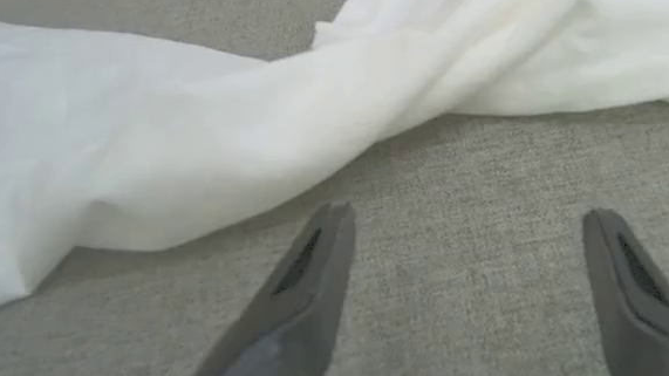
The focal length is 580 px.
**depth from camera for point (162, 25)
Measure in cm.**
22.6 cm.

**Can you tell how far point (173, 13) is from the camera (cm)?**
23.0 cm.

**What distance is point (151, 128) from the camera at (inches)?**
5.6 in.

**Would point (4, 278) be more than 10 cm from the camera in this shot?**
Yes.

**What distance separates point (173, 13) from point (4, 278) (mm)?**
116 mm.

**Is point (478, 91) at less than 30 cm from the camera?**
Yes.

